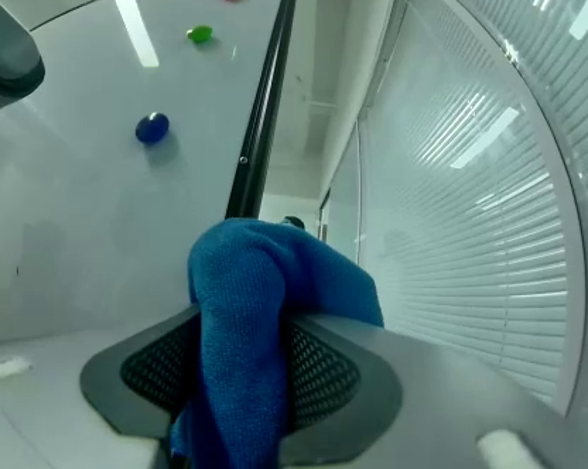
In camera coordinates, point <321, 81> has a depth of 186.5 centimeters.
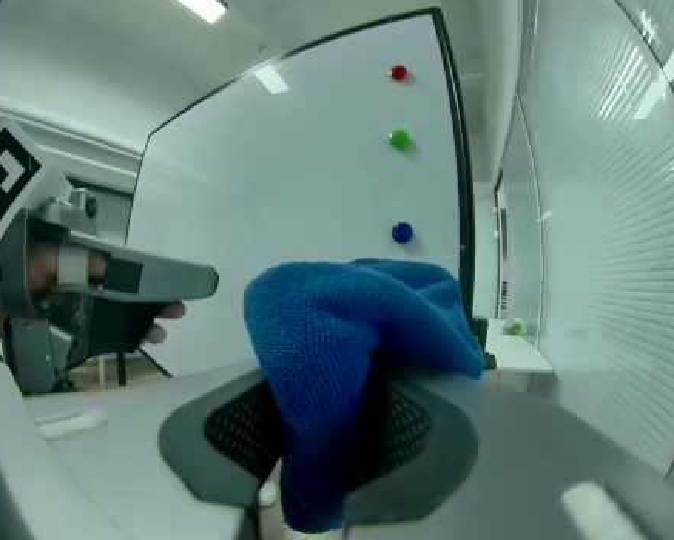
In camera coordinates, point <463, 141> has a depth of 26.1 centimeters.
